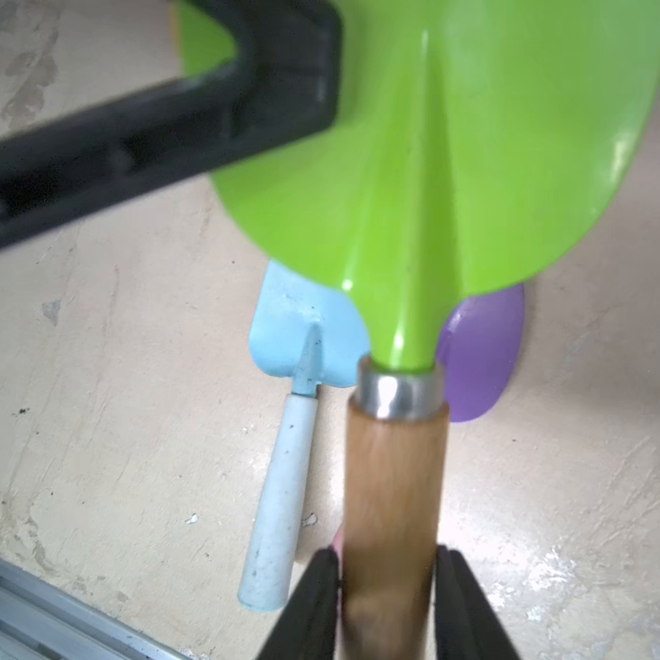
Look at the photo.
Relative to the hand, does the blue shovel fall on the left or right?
Left.
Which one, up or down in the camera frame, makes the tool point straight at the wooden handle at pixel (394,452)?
Up.
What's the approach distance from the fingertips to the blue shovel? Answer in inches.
5.8 inches.
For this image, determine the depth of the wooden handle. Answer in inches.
3.1 inches.
